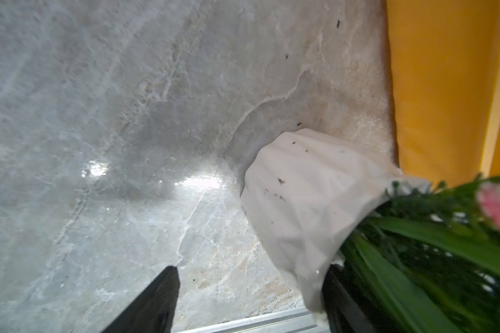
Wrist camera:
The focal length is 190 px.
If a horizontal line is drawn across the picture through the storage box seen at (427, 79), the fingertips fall below it.
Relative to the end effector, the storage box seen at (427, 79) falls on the right.
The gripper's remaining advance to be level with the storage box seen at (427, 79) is 7 centimetres.
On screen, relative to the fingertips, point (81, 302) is lower.
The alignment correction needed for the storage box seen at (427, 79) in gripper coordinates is 11 centimetres right and 8 centimetres up.
